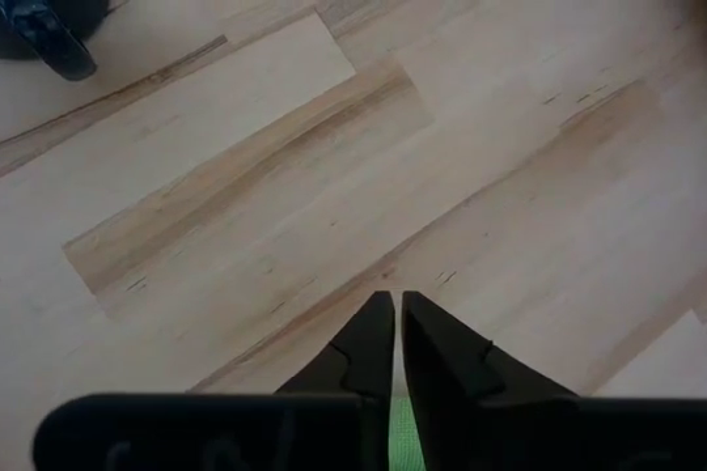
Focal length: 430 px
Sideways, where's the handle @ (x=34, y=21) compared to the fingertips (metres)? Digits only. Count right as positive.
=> -0.13
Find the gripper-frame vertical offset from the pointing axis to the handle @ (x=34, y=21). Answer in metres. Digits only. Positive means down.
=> -0.08
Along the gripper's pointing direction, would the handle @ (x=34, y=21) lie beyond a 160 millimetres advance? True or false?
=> False.
